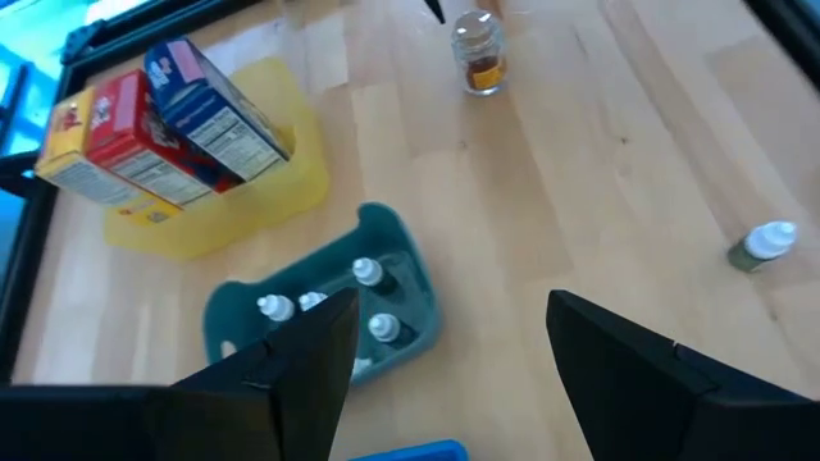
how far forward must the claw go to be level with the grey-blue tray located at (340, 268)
About 7.6 in.

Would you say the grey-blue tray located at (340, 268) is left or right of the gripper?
Left.

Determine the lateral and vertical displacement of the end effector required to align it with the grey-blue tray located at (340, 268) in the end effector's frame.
2.6 in to the left, 3.1 in down.

